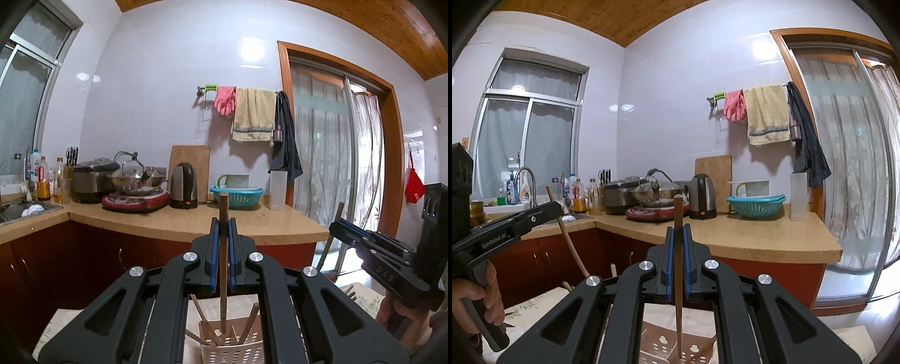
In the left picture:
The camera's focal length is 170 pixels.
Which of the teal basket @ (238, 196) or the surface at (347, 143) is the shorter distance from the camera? teal basket @ (238, 196)
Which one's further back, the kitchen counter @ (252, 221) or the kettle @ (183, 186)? kettle
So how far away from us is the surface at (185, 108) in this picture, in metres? 1.088
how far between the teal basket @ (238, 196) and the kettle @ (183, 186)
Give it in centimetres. 27.0
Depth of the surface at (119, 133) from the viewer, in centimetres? 110.2
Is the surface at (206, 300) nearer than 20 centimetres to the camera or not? no
